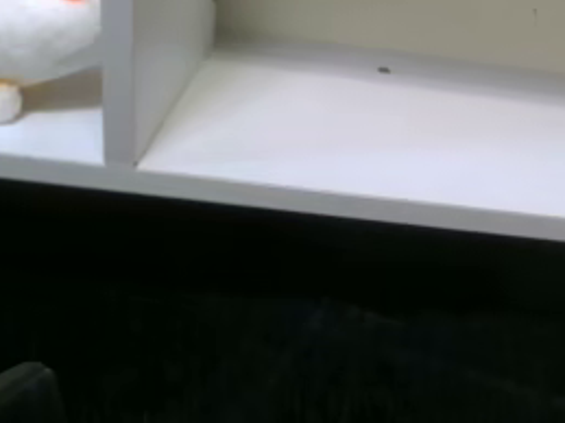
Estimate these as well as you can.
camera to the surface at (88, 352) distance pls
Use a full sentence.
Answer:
From the lens, the surface at (88, 352) is about 0.359 meters away.
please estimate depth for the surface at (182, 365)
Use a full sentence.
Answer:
The surface at (182, 365) has a depth from the camera of 0.354 meters.
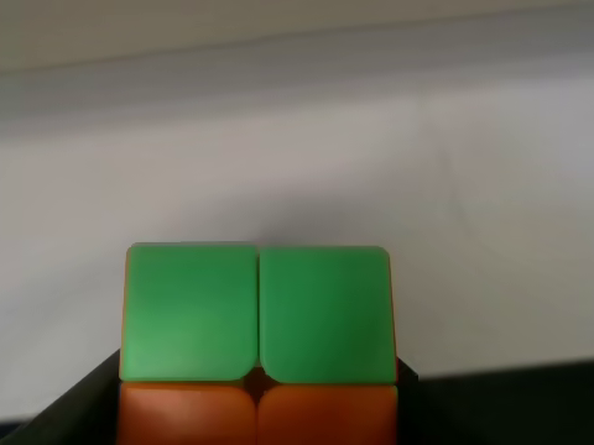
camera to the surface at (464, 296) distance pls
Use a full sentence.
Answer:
From the lens, the surface at (464, 296) is about 0.212 meters away.
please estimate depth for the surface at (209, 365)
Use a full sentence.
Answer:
The surface at (209, 365) has a depth from the camera of 0.072 meters.
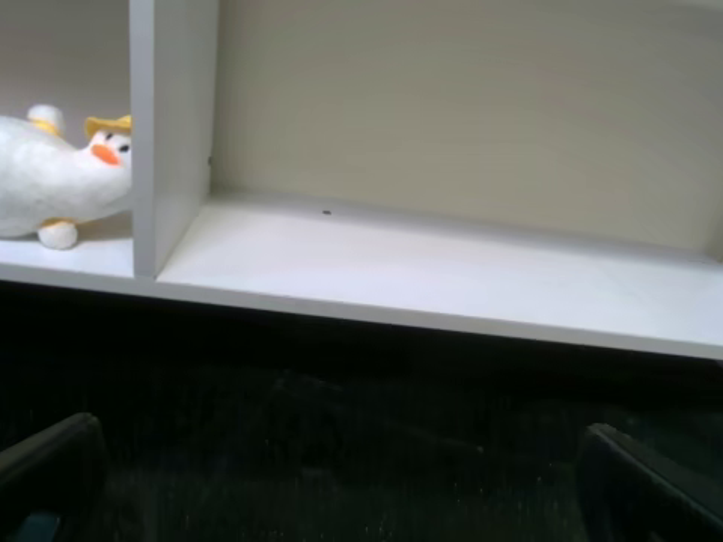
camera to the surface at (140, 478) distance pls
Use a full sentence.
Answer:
From the lens, the surface at (140, 478) is about 0.283 meters away.
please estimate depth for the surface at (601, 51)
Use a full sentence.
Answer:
The surface at (601, 51) has a depth from the camera of 0.491 meters.
